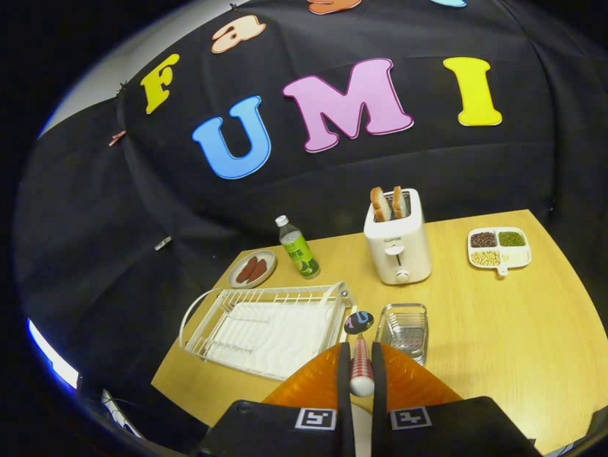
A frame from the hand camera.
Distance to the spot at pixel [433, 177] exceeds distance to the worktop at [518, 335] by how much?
422 mm
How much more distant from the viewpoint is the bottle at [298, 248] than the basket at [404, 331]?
256 mm
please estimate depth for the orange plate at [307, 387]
81 mm
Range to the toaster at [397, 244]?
420 mm
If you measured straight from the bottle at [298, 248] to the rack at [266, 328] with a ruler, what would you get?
240 mm
